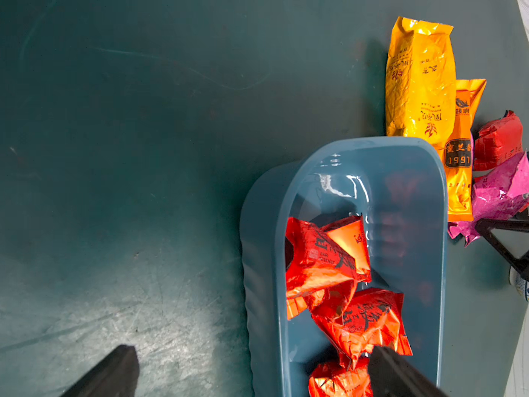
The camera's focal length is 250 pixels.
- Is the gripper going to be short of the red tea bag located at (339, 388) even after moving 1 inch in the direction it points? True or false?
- True.
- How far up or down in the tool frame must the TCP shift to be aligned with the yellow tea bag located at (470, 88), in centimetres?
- 8.4 centimetres up.
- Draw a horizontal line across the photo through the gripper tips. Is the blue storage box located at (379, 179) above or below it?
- Above.
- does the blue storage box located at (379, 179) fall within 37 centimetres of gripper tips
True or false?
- True.
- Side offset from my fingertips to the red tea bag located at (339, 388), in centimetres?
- 6.8 centimetres right.
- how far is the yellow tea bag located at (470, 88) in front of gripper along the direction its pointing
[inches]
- 8.3 inches.
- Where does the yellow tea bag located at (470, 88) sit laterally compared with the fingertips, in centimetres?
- 20.9 centimetres right.
